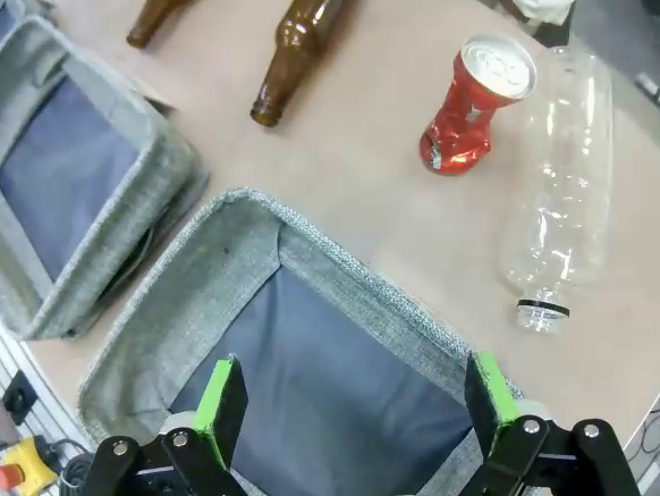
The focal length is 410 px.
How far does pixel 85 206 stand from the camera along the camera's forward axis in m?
0.36

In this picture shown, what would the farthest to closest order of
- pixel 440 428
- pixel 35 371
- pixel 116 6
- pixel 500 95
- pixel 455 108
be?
pixel 35 371
pixel 116 6
pixel 440 428
pixel 455 108
pixel 500 95

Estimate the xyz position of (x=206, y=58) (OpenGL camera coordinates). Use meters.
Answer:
(-0.129, 0.197, -0.385)

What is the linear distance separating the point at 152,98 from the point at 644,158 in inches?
19.14

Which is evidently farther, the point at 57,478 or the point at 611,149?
the point at 57,478

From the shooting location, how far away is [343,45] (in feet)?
1.22

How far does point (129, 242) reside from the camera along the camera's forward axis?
301 millimetres

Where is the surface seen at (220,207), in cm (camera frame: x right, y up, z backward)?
(-7.0, 2.6, -25.5)

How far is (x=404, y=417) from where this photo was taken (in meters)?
0.30

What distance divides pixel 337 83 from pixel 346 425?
0.30 meters

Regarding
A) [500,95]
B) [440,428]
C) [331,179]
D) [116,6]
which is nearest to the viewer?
[500,95]

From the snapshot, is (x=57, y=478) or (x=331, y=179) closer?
(x=331, y=179)

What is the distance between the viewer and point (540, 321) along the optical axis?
0.29 meters

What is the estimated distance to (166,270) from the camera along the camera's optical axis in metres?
0.26

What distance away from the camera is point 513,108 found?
342 mm

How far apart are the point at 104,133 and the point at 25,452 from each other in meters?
0.46

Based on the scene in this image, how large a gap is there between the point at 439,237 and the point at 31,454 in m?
0.60

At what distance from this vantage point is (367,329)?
31.0 cm

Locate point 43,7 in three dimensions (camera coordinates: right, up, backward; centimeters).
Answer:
(-41.1, 34.5, -41.2)

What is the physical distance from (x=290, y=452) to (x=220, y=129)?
29.0 cm

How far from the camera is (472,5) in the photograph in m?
0.37

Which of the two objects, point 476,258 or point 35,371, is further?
point 35,371

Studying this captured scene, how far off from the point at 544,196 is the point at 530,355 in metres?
0.14
